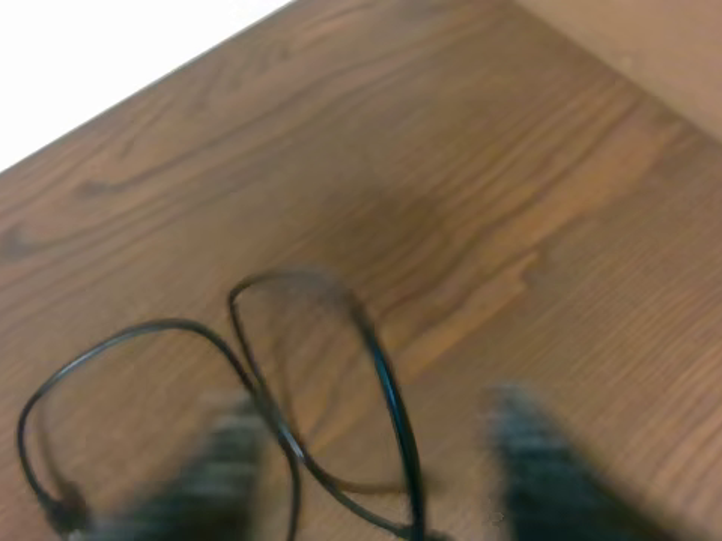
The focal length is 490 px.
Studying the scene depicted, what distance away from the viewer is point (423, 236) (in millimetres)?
339

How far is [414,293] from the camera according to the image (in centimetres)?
32.1

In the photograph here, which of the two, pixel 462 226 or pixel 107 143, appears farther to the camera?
pixel 107 143

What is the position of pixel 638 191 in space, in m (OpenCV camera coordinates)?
(0.190, -0.054, 0.329)

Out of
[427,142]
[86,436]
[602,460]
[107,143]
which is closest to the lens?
[602,460]

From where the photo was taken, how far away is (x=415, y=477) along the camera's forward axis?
0.273 meters

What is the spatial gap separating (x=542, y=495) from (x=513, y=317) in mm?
245

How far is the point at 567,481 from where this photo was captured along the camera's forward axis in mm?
61

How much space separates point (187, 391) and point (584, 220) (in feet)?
0.936

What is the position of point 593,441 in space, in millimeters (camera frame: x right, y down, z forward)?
(129, 94, 266)

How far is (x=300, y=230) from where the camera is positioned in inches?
14.04

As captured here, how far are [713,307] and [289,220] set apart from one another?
11.08 inches

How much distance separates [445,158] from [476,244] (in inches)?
3.00

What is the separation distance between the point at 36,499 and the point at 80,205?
220mm

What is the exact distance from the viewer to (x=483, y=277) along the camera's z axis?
31.8cm

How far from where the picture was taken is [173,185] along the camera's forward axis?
394 millimetres

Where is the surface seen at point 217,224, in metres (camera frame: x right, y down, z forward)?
(-0.108, -0.035, 0.371)

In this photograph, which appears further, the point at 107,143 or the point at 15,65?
the point at 107,143

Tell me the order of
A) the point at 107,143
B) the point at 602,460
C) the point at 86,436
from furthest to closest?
the point at 107,143 → the point at 86,436 → the point at 602,460

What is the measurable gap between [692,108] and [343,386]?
315mm

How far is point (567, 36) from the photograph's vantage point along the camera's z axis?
400 millimetres

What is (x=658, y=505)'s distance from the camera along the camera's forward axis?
24.8cm
